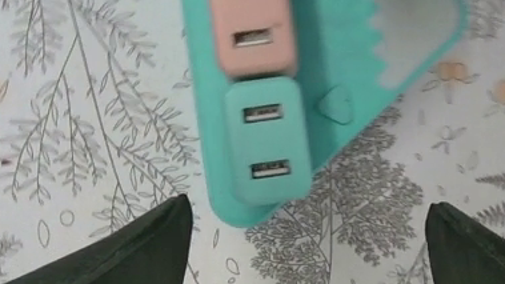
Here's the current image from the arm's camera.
Suppose I rotate this shot 90° clockwise to make it portrait. Will the teal plug at column 264, row 110 sit higher or lower in the frame than the teal plastic socket strip at column 368, row 39? Format: JSON
Answer: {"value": "higher"}
Tapping the teal plastic socket strip at column 368, row 39 on its left edge sends it which way, toward the centre or away from the centre of the image? Format: JSON
Answer: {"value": "away from the centre"}
If you cropped rows off the bottom of the photo one at a time, which of the teal plastic socket strip at column 368, row 39 or the teal plug at column 264, row 110 would disappear first? Format: JSON
Answer: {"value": "the teal plug"}
